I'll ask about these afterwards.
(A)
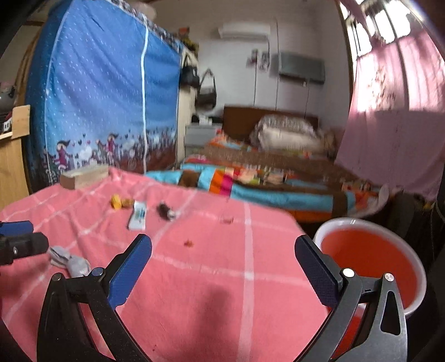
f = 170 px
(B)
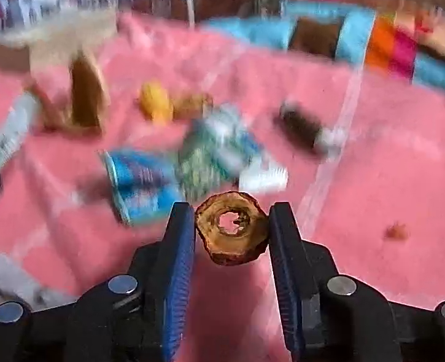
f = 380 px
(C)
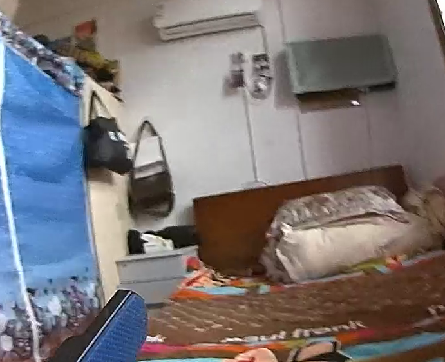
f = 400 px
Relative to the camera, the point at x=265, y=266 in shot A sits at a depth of 162 mm.
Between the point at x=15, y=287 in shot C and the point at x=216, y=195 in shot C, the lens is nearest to the point at x=15, y=287 in shot C.
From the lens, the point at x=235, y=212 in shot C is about 2548 mm away.
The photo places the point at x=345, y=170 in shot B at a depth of 175 mm.
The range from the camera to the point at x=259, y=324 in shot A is 102 mm.
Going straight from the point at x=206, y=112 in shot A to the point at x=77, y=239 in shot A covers 2610 mm.
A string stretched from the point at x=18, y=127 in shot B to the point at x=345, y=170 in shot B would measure 153 mm.
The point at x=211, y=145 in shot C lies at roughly 2752 mm from the camera.
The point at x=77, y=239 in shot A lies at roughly 154 mm from the camera.
